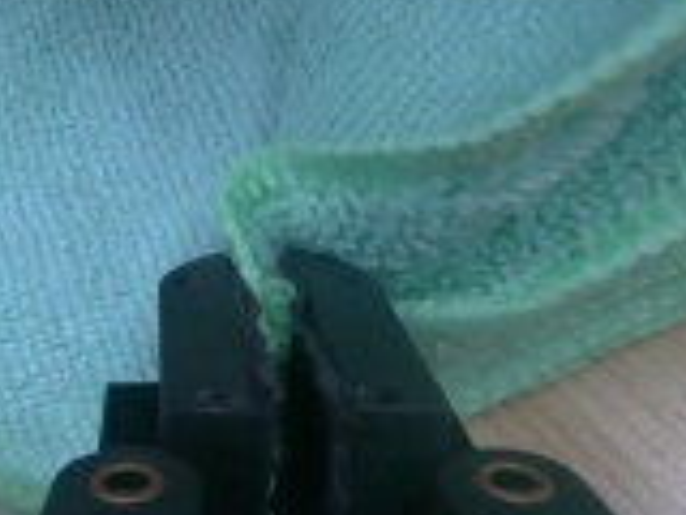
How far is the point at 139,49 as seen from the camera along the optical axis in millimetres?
130

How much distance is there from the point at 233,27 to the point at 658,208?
66 millimetres

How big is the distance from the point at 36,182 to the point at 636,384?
76 millimetres

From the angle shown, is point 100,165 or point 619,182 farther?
point 100,165

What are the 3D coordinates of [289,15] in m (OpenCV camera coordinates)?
(-0.008, -0.034, 0.134)

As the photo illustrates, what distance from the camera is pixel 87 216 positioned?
0.365 feet

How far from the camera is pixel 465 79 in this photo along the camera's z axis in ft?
0.306

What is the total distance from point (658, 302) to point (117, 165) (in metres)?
0.064

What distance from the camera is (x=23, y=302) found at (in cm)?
10.3

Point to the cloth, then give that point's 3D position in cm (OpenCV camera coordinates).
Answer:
[87, 66], at (-3.6, -2.7, 12.8)

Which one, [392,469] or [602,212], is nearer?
[392,469]

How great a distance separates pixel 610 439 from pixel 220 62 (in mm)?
69

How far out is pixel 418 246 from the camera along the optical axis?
0.095 metres

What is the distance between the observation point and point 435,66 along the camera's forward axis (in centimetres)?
9.5

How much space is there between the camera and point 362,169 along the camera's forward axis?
0.304 ft

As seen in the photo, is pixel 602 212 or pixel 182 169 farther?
pixel 182 169

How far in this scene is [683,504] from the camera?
0.356ft

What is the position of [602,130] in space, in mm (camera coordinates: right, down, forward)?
(23, -12, 92)
